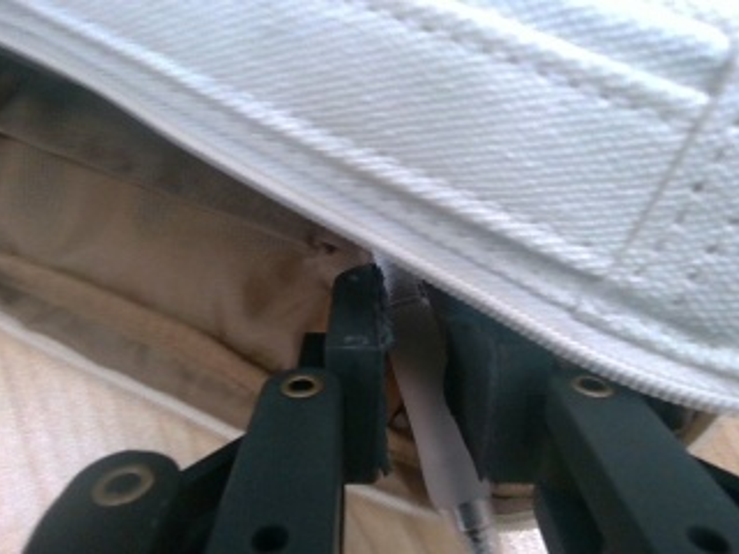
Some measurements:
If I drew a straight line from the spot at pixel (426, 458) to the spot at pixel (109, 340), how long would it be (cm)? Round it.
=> 9 cm
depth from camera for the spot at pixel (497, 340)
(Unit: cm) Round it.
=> 7 cm
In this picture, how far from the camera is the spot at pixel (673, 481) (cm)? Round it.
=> 5 cm
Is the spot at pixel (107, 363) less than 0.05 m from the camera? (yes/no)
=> No
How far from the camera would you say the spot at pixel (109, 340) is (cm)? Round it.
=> 13 cm
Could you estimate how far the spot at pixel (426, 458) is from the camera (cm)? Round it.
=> 9 cm
